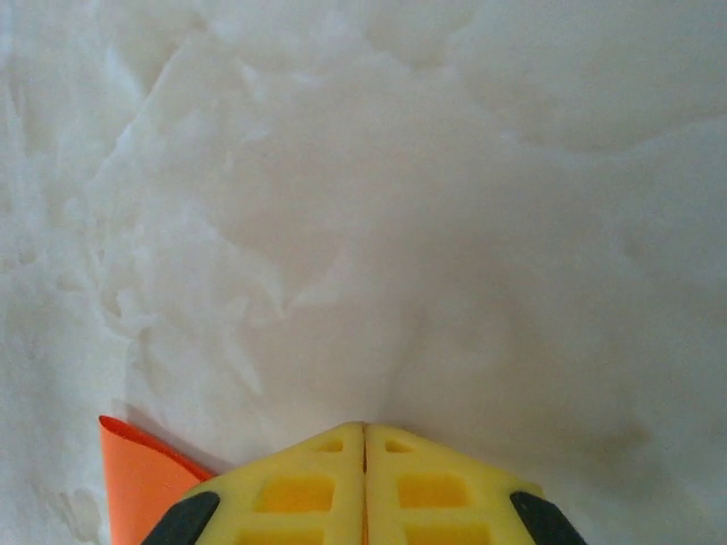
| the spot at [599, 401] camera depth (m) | 0.071 |
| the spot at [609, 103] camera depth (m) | 0.065 |
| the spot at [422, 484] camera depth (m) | 0.071 |
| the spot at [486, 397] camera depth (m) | 0.082 |
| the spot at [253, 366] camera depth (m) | 0.118 |
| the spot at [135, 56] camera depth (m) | 0.130 |
